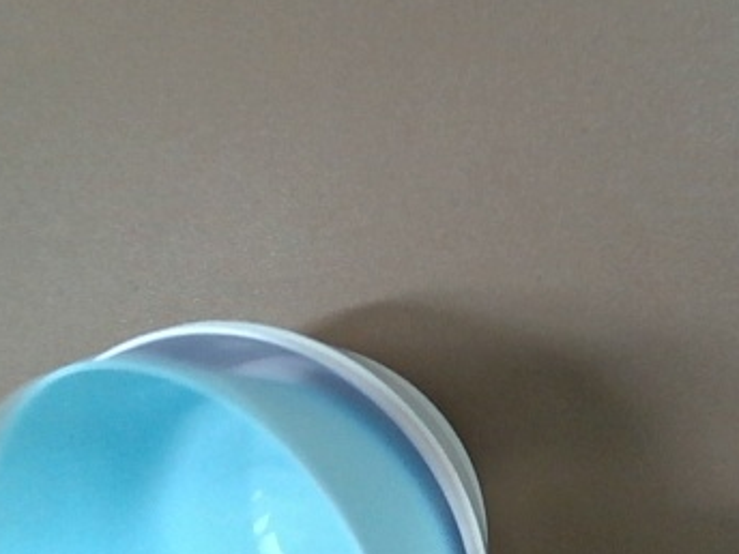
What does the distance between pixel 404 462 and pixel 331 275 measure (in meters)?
0.066

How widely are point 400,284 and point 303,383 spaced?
5.3 cm

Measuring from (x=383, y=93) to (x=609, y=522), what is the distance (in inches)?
4.93

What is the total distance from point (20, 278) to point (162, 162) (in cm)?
6.0

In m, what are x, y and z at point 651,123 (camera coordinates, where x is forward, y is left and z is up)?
(0.198, -0.068, 0.037)

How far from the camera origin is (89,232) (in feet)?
0.835

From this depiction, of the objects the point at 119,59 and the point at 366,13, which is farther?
the point at 119,59

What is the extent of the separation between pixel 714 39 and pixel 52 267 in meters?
0.193

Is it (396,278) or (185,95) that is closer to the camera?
(396,278)

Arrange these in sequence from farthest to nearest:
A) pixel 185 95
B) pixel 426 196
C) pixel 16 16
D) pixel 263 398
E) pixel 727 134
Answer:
pixel 16 16
pixel 185 95
pixel 426 196
pixel 727 134
pixel 263 398

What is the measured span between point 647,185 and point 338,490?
105 mm

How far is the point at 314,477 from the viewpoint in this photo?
0.521 feet

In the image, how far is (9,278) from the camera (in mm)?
266

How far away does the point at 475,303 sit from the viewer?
8.44 inches

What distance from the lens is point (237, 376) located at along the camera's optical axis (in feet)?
0.572

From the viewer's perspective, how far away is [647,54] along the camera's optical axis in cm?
19.8

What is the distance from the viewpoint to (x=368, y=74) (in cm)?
22.4

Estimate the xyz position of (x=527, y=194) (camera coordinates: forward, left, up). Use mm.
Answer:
(210, -40, 21)

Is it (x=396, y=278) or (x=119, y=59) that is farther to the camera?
(x=119, y=59)

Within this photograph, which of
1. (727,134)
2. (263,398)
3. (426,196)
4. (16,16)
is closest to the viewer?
(263,398)

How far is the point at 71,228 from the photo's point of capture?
10.10 inches

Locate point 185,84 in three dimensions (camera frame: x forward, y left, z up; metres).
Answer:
(0.242, 0.049, 0.052)

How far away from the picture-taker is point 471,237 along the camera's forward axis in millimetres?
215
